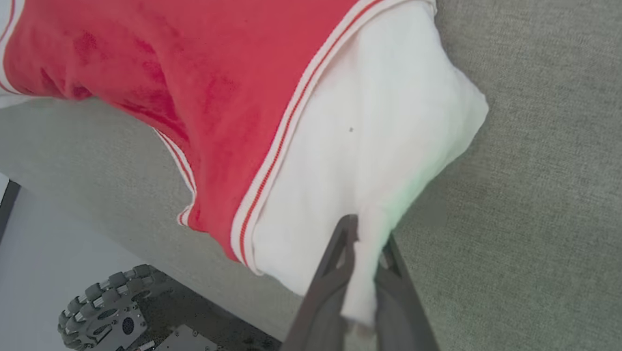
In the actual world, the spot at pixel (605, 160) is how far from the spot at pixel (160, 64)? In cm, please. about 23.9 centimeters
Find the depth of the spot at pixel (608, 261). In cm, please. about 12.6 centimeters
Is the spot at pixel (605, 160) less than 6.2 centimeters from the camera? nope
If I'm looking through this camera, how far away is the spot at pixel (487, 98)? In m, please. about 0.152 meters
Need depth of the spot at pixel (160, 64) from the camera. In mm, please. about 211 millimeters
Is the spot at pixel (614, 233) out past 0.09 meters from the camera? yep
